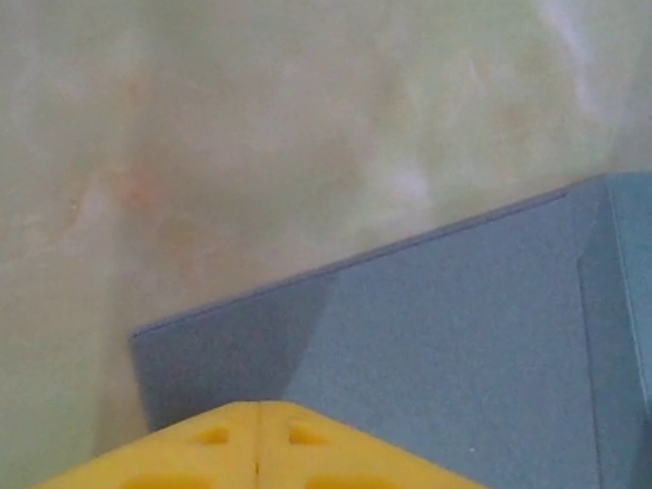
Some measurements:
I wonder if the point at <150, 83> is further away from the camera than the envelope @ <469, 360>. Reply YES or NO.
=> NO
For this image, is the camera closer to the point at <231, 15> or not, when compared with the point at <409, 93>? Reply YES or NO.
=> YES
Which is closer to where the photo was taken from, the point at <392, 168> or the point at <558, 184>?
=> the point at <392, 168>
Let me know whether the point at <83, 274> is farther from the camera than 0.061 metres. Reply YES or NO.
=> YES
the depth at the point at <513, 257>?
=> 0.132 metres
